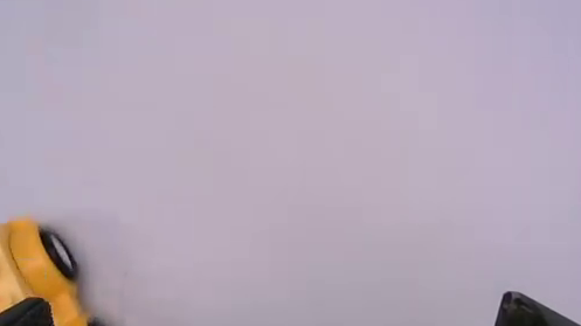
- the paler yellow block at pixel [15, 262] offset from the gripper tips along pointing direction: 3 in.
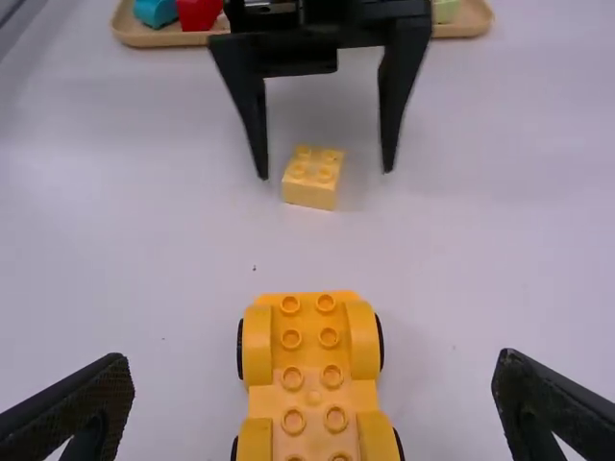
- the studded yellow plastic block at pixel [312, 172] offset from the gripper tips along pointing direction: 6 in.
